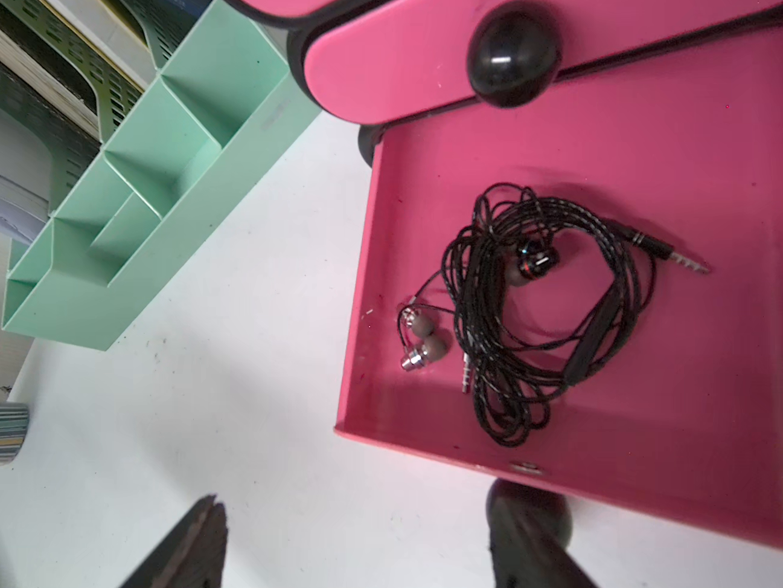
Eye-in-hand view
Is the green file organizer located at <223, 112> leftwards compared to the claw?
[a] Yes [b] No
[a]
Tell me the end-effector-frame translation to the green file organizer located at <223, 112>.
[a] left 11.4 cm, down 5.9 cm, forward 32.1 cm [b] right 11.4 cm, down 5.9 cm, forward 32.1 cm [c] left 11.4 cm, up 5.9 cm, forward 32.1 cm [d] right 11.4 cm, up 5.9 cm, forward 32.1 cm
[c]
